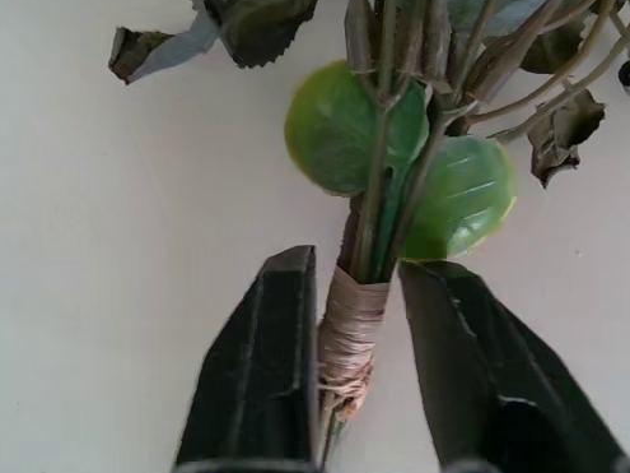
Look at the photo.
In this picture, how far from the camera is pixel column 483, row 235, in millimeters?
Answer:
98mm
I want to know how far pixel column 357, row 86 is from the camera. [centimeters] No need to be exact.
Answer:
9cm
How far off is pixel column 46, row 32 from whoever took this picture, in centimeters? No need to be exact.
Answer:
14cm
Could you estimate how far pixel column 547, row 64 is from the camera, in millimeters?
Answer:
111mm
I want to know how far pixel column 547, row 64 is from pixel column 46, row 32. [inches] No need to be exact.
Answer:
5in
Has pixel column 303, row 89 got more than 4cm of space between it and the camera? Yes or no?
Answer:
Yes
